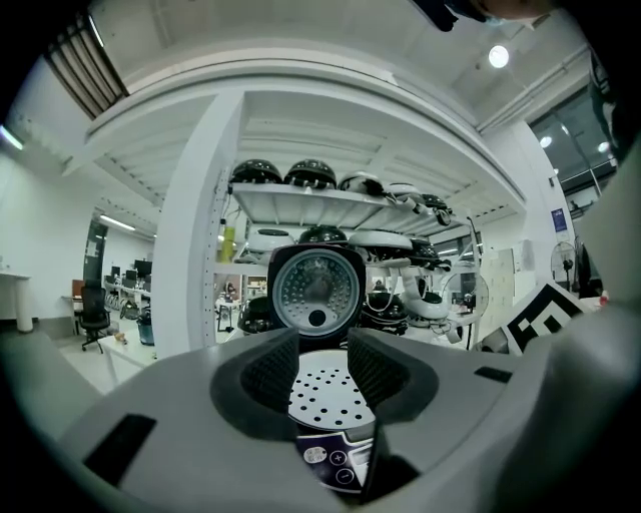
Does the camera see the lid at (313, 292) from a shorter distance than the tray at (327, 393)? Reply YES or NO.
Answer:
NO
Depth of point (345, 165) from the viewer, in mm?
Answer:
1879 mm
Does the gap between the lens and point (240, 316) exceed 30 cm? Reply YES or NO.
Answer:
YES
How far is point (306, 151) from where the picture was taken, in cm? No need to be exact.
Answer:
164 cm
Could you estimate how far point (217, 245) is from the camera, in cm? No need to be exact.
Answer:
66 cm
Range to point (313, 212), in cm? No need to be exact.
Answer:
108 cm
